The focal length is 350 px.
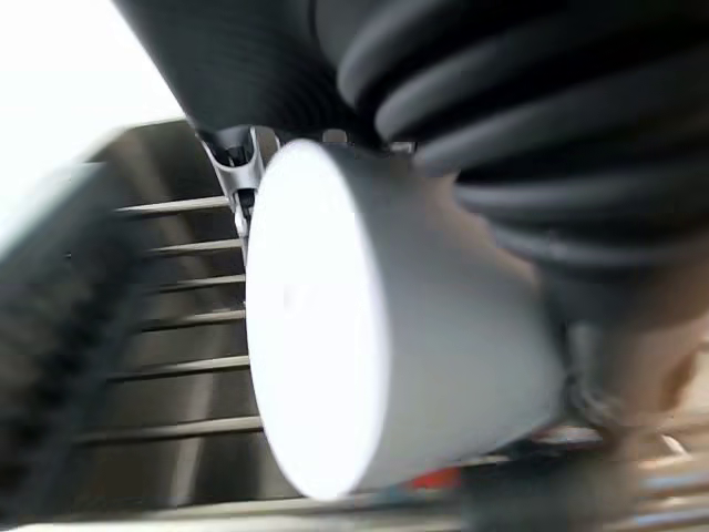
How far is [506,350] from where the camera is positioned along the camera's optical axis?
74mm

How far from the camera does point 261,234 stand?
10.8 centimetres

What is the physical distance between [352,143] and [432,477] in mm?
89

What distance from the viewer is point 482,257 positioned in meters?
0.075

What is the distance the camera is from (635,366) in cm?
6.5

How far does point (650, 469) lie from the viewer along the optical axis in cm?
8.1

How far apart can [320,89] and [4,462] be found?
0.139m

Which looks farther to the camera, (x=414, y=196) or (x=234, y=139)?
(x=234, y=139)

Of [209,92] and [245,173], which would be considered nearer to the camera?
[209,92]

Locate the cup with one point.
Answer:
(366, 331)

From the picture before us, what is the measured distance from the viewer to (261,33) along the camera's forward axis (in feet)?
0.200

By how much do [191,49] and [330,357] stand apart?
6.7 cm

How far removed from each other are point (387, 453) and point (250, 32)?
0.080 metres

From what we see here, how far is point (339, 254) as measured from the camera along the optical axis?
74 millimetres

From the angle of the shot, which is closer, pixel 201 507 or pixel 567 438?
pixel 567 438

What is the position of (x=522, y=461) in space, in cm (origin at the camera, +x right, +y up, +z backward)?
(3.7, -4.0, -7.9)

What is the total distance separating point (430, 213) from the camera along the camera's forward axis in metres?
0.074

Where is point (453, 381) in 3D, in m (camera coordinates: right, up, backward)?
(0.019, -0.019, -0.070)
